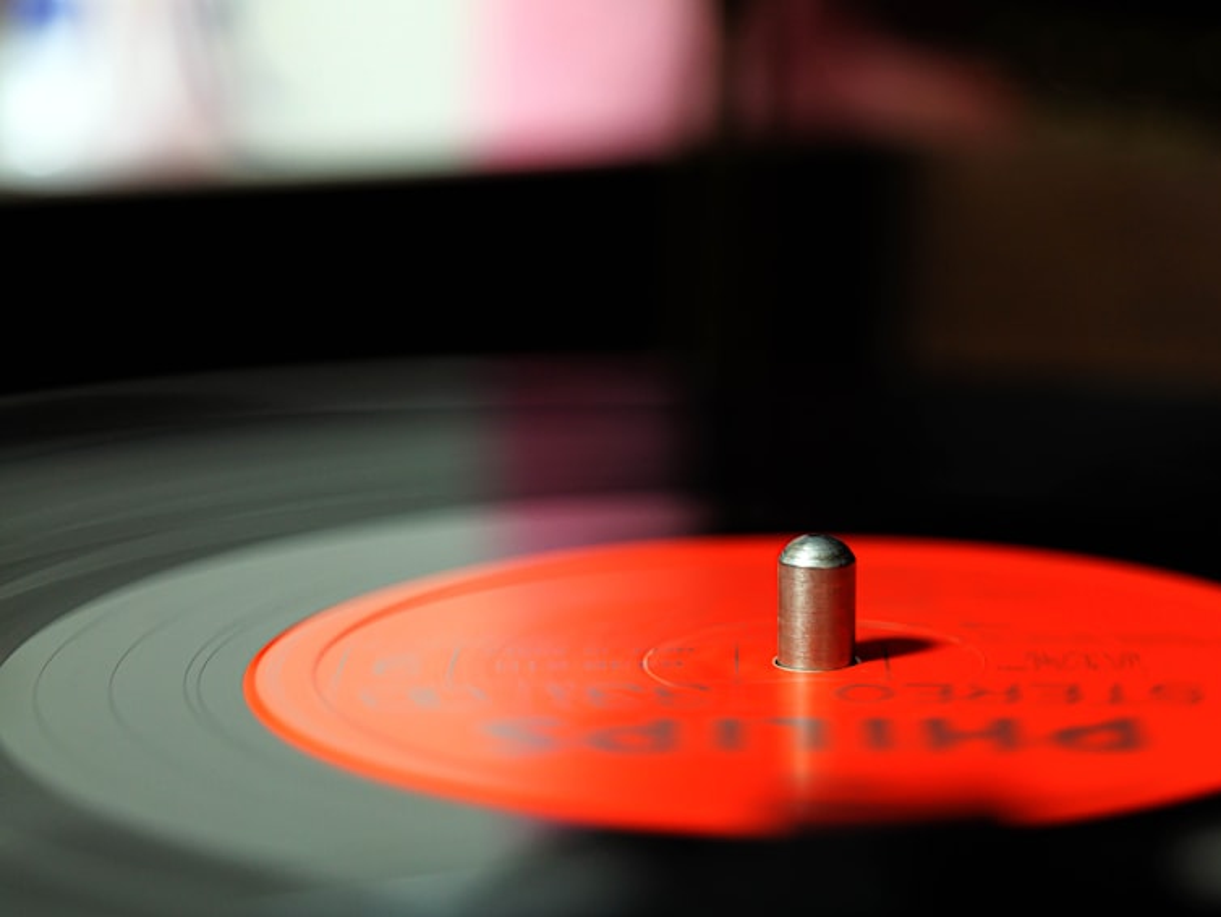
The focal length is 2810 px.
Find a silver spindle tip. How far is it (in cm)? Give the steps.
Location: (815, 605)
Opposite edges: (813, 669), (816, 533)
Apparent size = √((816 − 813)² + (669 − 533)²) = 136 px
Real size ≈ 1.2 cm
Distance = focal length × real size / apparent size = 2810 × 1.2 / 136 = 24.8 cm
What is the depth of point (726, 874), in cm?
20.5
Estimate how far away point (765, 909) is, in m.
0.199
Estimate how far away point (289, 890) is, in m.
0.199
